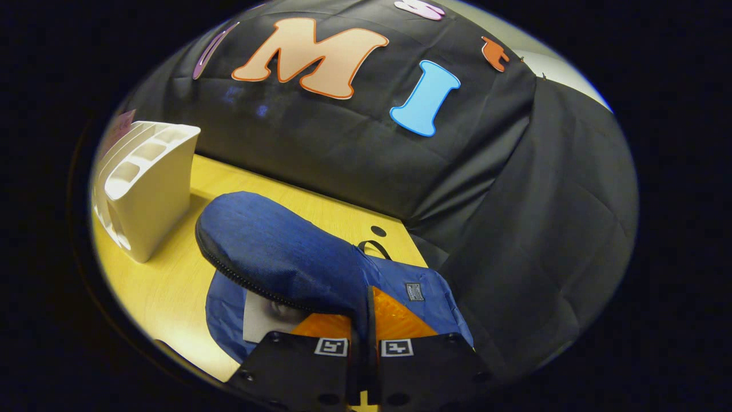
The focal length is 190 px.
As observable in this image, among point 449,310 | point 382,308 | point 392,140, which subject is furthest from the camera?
point 392,140

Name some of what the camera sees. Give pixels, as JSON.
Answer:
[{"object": "schoolbag", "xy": [286, 257]}, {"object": "yellow table", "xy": [166, 280]}, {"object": "book", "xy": [260, 315]}, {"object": "bookshelf", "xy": [143, 189]}]

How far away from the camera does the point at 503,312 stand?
0.51 meters

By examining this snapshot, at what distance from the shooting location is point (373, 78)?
1.275 ft

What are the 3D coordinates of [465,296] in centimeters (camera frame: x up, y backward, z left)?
(-44.5, -68.3, -45.5)

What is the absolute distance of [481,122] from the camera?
51.3 centimetres

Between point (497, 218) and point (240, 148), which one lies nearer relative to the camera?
point (240, 148)

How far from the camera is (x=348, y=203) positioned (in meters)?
0.63

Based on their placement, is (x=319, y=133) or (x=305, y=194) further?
(x=305, y=194)

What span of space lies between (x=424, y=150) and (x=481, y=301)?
0.76 metres

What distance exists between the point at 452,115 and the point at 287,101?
51.7 centimetres

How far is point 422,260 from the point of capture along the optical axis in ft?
1.81

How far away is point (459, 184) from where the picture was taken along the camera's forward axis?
649mm

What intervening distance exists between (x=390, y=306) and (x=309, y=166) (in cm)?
52.1

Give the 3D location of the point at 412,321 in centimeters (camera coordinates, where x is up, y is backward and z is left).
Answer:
(-7.4, -8.9, -2.7)

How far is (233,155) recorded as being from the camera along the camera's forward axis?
0.46 metres

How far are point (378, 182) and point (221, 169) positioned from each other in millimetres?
526

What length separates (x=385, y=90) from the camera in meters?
0.42
